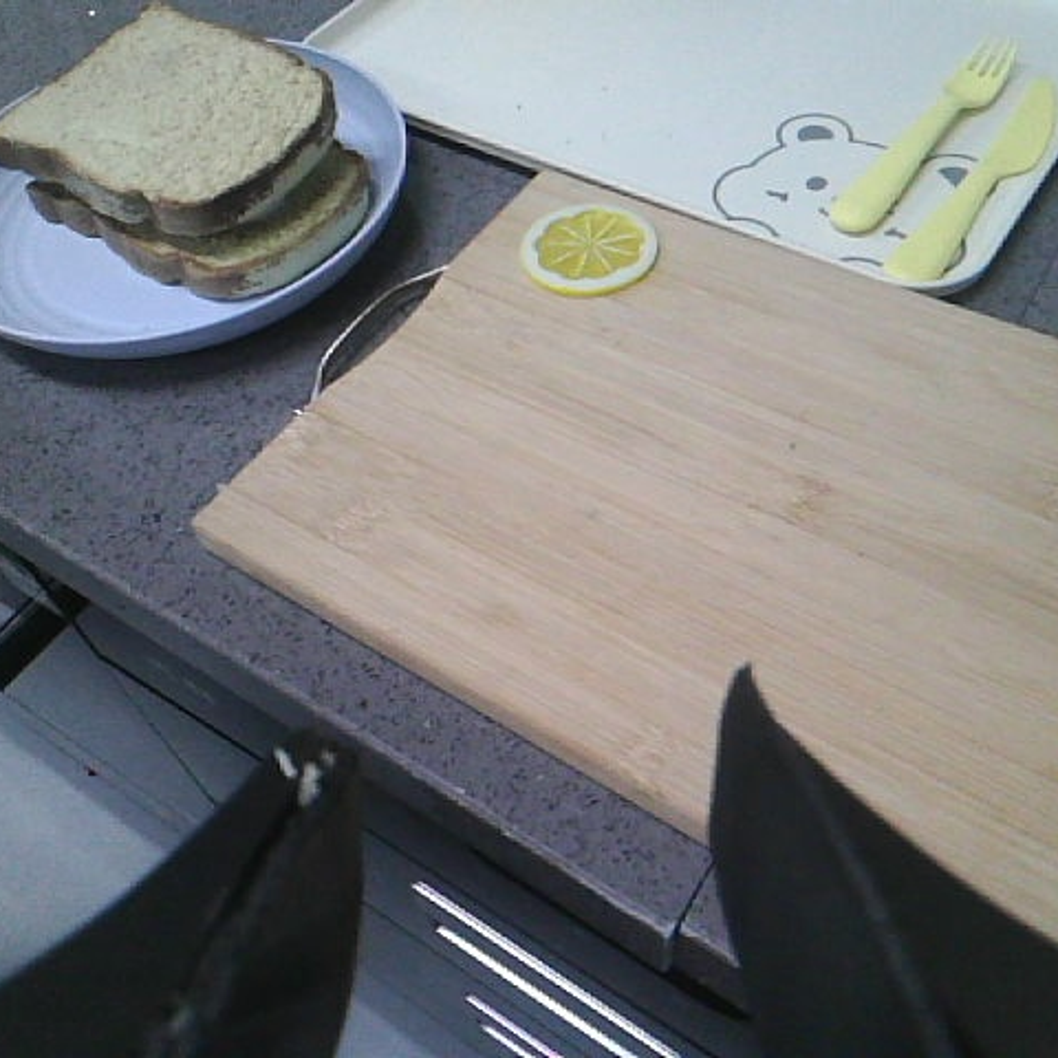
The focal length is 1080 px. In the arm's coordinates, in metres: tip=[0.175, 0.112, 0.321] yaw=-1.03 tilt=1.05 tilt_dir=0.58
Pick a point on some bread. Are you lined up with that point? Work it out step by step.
Bread: pixel (188, 122)
Going straight down, the gripper lands: below the image
Offset right in the image ≈ -0.154 m
Offset up in the image ≈ 0.386 m
Image right, in the arm's axes = (cos(yaw), sin(yaw)) = (cos(-1.03), sin(-1.03)) = (0.515, -0.857)
Image up, in the arm's axes = (-sin(yaw), cos(yaw)) = (0.857, 0.515)
Move = offset right × image right + offset up × image up = -0.154 × (0.515, -0.857) + 0.386 × (0.857, 0.515) = (0.251, 0.331) m
New position = tip + move = (0.175, 0.112) + (0.251, 0.331) = (0.426, 0.443) m
Length of the move = √(0.251² + 0.331²) = 0.415 m
Lined up (within 0.02 m)? 0.415 ≥ 0.02, so no
